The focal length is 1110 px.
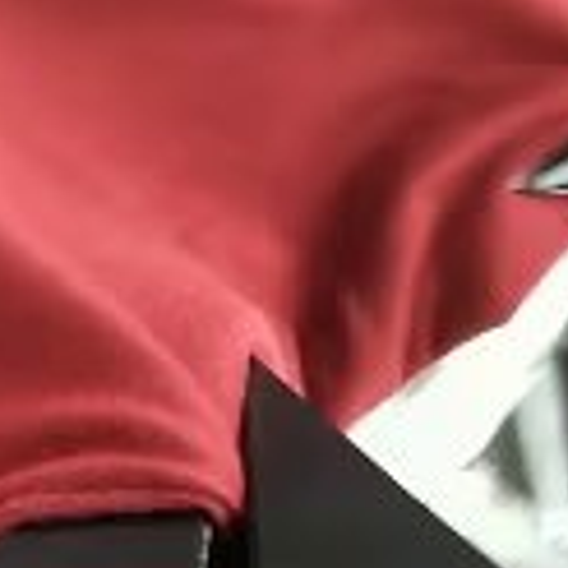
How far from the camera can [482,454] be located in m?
0.659

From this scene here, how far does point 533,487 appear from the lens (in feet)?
2.312

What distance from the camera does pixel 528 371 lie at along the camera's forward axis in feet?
2.243

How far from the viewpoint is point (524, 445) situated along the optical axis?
693 millimetres

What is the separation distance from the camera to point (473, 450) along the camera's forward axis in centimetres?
64.2

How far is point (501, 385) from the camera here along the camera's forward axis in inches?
25.99
